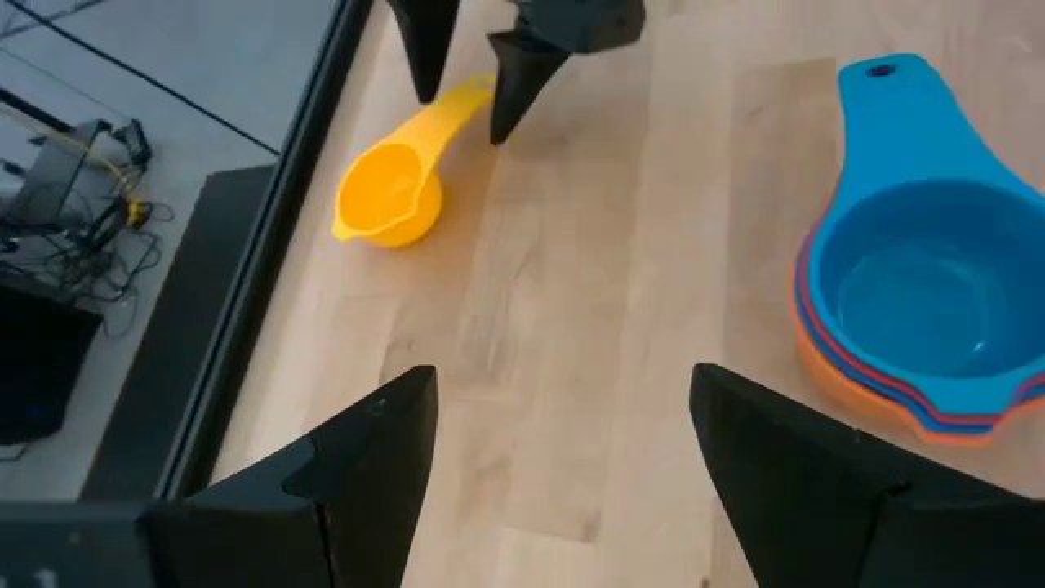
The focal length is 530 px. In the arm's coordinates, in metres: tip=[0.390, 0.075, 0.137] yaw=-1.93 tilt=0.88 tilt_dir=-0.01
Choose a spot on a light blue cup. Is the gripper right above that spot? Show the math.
Light blue cup: at (926, 258)
Going straight down, the gripper lands at: (680, 478)
Offset right in the image ≈ 0.101 m
Offset up in the image ≈ 0.066 m
Image right, in the arm's axes = (cos(yaw), sin(yaw)) = (cos(-1.93), sin(-1.93)) = (-0.352, -0.936)
Image up, in the arm's axes = (-sin(yaw), cos(yaw)) = (0.936, -0.352)
Move = offset right × image right + offset up × image up = 0.101 × (-0.352, -0.936) + 0.066 × (0.936, -0.352) = (0.026, -0.118) m
Goal = tip + move = (0.390, 0.075) + (0.026, -0.118) = (0.416, -0.043) m
Distance to move = √(0.026² + (-0.118)²) = 0.121 m
Lined up (within 0.02 m)? 0.121 ≥ 0.02, so no
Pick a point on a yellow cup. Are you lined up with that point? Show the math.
Yellow cup: at (389, 193)
Going straight down, the gripper lands at: (680, 478)
Offset right in the image ≈ -0.154 m
Offset up in the image ≈ 0.177 m
Image right, in the arm's axes = (cos(yaw), sin(yaw)) = (cos(-1.93), sin(-1.93)) = (-0.352, -0.936)
Image up, in the arm's axes = (-sin(yaw), cos(yaw)) = (0.936, -0.352)
Move = offset right × image right + offset up × image up = -0.154 × (-0.352, -0.936) + 0.177 × (0.936, -0.352) = (0.220, 0.082) m
Goal = tip + move = (0.390, 0.075) + (0.220, 0.082) = (0.610, 0.157) m
Distance to move = √(0.220² + 0.082²) = 0.235 m
Lined up (within 0.02 m)? 0.235 ≥ 0.02, so no
